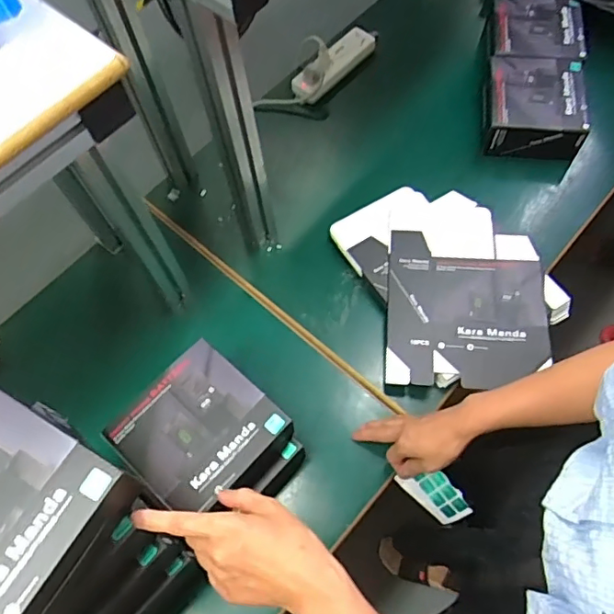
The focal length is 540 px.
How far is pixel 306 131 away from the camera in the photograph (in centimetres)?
99.4

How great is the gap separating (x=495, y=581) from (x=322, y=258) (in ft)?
1.650

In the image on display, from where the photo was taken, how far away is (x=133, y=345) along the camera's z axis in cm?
84.6

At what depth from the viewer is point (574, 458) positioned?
468 mm

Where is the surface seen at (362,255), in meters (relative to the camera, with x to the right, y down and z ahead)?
(0.084, -0.079, 0.827)

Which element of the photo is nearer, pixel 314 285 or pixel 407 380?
pixel 407 380

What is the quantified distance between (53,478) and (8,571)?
65 millimetres

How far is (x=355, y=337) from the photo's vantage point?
2.639 ft

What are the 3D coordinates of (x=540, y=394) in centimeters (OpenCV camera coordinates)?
(24.5, 9.2, 57.0)

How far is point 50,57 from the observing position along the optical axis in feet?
1.308

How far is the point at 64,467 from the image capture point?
16.17 inches

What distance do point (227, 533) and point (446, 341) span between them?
0.432m

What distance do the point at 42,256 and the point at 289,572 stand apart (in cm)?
97.4

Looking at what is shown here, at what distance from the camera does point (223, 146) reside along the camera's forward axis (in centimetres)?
68.9

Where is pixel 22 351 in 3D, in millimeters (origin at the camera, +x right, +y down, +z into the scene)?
(-430, 67, 823)

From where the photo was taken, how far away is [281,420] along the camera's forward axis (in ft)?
2.039

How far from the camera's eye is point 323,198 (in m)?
1.032

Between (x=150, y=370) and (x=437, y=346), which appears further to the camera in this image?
(x=150, y=370)

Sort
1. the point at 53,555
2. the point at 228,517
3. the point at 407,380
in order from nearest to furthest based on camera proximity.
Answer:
the point at 53,555
the point at 228,517
the point at 407,380

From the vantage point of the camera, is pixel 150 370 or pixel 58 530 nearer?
pixel 58 530

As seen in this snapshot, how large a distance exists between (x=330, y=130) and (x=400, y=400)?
1.692 ft

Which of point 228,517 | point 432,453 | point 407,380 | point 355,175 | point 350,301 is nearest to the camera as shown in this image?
point 228,517

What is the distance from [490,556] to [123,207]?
0.544 metres
